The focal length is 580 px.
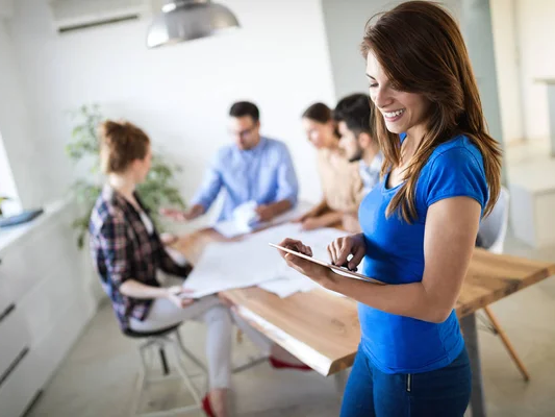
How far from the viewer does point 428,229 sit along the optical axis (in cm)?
105

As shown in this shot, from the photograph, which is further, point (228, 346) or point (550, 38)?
point (550, 38)

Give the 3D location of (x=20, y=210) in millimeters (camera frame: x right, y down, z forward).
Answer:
(-1723, 11, 3843)

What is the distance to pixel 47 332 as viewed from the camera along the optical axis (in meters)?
3.40

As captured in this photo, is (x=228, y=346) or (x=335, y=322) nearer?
(x=335, y=322)

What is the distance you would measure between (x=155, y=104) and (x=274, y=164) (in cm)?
142

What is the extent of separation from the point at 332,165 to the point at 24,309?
184 centimetres

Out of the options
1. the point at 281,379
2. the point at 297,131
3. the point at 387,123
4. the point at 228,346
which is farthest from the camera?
the point at 297,131

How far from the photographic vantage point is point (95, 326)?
404 centimetres

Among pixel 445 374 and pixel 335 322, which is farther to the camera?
pixel 335 322

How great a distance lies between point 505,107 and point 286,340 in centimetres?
257

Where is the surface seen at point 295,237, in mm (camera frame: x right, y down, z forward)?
(78, 126, 2555)

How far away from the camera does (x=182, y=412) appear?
2.72 metres

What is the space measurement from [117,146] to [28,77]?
2.22 metres

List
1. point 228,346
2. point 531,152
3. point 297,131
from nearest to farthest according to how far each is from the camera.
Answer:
1. point 228,346
2. point 531,152
3. point 297,131

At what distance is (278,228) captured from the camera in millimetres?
2768

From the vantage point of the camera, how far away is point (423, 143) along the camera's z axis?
3.73 feet

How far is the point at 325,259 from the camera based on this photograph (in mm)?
2118

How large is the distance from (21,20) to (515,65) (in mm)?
3363

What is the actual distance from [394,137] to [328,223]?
1.36 meters

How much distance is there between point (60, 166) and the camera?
4.34m

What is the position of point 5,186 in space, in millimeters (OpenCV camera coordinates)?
(-1804, -149, 3806)

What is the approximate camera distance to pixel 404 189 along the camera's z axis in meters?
1.14
